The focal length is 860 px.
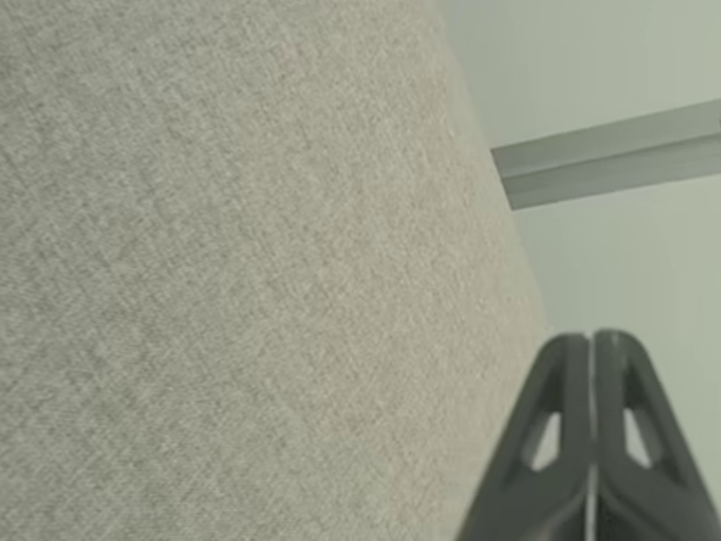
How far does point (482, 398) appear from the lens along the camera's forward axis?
354 millimetres

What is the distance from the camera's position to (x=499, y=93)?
0.760m

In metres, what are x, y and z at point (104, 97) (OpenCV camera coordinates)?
(-0.055, -0.038, 0.208)

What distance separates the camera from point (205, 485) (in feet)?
0.694

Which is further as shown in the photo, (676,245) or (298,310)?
(676,245)

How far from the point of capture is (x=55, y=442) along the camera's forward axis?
0.182 metres

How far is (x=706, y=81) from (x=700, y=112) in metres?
0.028

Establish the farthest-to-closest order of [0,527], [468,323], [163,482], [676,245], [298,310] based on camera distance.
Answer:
[676,245] → [468,323] → [298,310] → [163,482] → [0,527]

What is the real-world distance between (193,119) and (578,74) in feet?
1.835

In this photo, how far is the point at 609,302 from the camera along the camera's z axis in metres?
0.835

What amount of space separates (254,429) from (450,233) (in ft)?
0.506

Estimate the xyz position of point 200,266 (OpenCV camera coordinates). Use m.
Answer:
(-0.038, -0.001, 0.223)

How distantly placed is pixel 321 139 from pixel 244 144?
40 millimetres

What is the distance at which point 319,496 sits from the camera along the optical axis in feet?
0.808

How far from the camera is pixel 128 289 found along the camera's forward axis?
0.203 meters

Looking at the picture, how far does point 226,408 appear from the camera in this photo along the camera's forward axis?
223 millimetres

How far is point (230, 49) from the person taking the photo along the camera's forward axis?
24.8cm

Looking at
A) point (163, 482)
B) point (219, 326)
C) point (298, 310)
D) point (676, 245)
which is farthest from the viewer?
point (676, 245)

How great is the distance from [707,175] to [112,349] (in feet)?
2.108

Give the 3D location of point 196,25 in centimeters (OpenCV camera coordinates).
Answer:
(-4.1, -6.4, 23.9)

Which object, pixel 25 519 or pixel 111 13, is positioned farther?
pixel 111 13

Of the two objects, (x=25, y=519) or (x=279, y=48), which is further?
(x=279, y=48)
